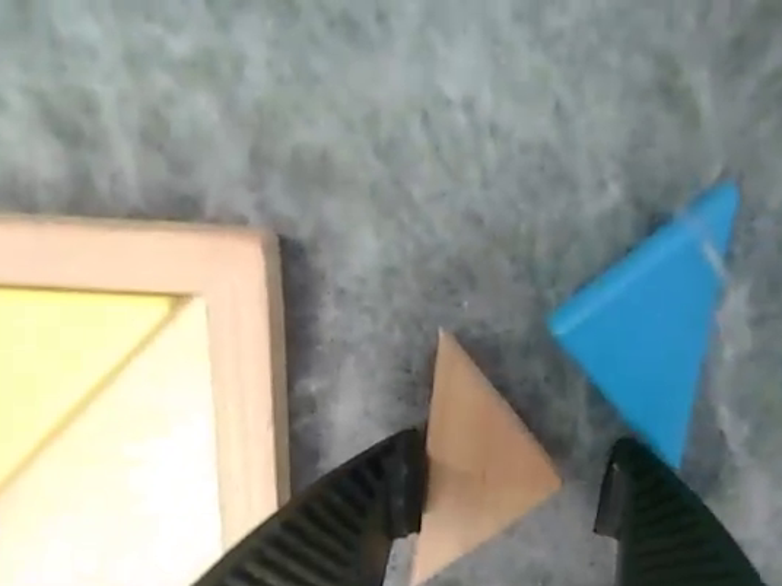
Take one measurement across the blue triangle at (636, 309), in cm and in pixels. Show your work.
Real size ≈ 2.2 cm
Endpoints: (574, 295), (710, 326)
Size in pixels = √((710 - 574)² + (326 - 295)²) = 139 px
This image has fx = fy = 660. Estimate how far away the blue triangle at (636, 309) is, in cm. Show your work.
Distance from the camera = focal length · real size / size in pixels = 660 · 2.2 / 139 = 10.4 cm
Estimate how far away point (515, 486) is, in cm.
12.0
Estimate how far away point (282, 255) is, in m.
0.111
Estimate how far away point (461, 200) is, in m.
0.107
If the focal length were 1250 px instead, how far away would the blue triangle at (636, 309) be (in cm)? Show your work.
Distance from the camera = focal length · real size / size in pixels = 1250 · 2.2 / 139 = 19.8 cm
